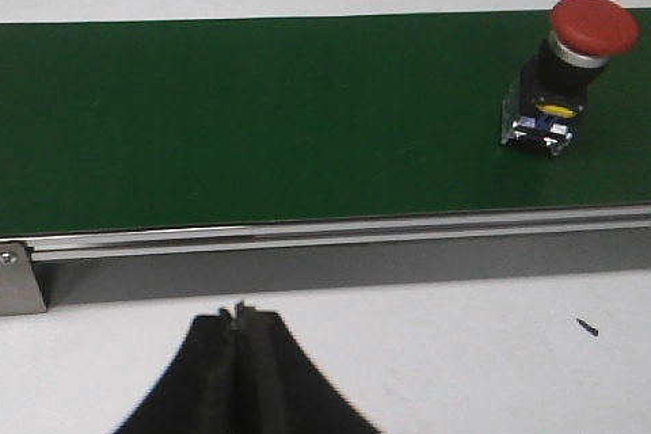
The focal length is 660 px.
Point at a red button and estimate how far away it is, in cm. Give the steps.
Position in the image: (590, 25)
Endpoints: (554, 25), (638, 25)
Apparent size = 638 - 554 = 84 px
Physical size ≈ 3.8 cm
Depth = focal length × physical size / apparent size = 660 × 3.8 / 84 = 29.9 cm
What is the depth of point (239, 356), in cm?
10.6
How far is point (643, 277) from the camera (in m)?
0.396
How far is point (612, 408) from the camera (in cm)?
34.8
